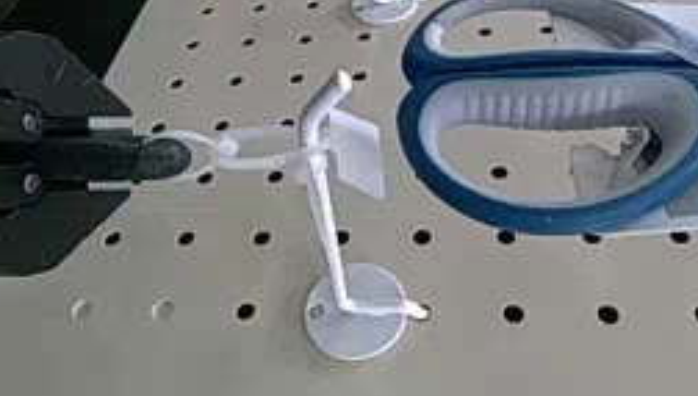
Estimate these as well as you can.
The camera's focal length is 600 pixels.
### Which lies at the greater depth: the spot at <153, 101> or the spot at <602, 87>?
spot at <153, 101>

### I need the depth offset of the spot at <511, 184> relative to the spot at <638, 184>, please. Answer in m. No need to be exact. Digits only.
0.12

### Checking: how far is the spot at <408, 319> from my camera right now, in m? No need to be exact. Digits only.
0.19

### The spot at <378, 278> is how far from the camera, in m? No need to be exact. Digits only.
0.20

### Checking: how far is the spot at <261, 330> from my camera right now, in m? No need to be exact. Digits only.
0.20

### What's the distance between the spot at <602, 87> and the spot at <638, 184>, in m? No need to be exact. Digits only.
0.02

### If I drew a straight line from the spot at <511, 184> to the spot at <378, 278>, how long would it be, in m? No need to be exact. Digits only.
0.06

